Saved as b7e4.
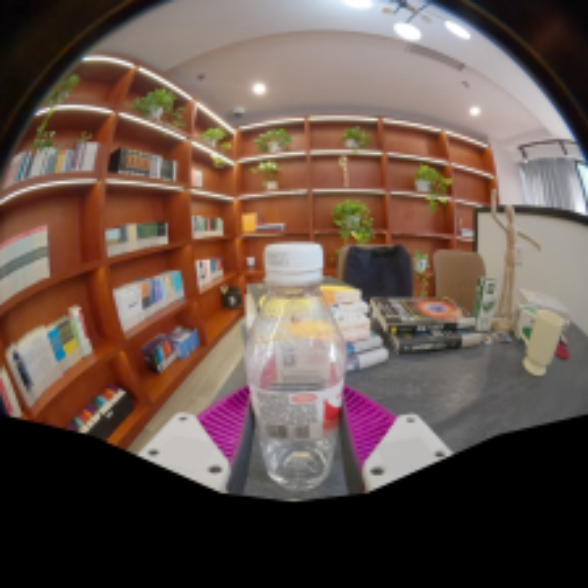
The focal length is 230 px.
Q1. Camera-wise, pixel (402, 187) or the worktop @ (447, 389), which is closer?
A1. the worktop @ (447, 389)

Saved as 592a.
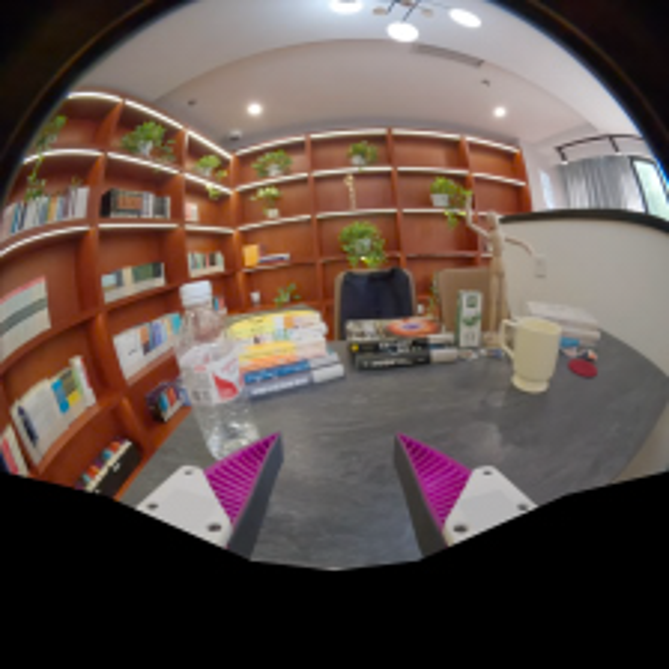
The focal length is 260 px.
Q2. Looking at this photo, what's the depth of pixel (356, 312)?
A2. 1.16 m

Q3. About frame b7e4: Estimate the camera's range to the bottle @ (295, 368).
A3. 0.10 m

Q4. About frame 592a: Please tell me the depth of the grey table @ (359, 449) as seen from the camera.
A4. 0.30 m

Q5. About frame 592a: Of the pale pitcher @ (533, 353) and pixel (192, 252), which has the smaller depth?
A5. the pale pitcher @ (533, 353)

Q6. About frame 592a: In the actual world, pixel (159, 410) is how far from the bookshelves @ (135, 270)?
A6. 0.93 m

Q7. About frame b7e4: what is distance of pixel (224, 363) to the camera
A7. 1.74 m

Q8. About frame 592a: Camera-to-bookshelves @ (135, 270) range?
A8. 1.27 m

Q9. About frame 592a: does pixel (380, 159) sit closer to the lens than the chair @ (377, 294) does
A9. no

